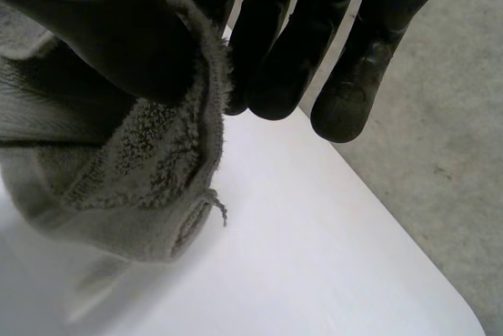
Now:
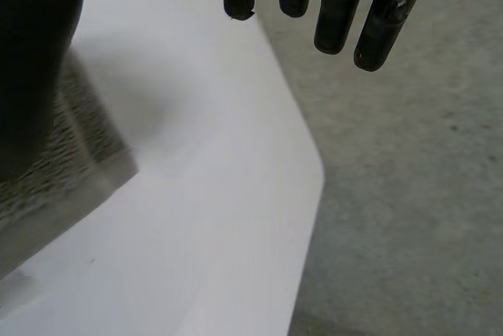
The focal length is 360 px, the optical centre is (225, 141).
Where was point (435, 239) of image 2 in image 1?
out of view
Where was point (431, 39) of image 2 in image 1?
out of view
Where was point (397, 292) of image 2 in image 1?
out of view
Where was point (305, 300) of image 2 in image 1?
out of view
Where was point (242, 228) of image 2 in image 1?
out of view
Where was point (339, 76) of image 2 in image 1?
[464, 222]
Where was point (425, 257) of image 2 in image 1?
out of view
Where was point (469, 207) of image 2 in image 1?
out of view
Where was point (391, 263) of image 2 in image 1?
out of view
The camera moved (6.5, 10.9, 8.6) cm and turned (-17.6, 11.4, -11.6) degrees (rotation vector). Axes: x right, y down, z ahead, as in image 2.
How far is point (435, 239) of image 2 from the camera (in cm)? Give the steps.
In image 1: out of view, so can't triangulate
Depth: about 62.7 cm
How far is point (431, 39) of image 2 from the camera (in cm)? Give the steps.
In image 1: out of view, so can't triangulate
Depth: about 50.9 cm
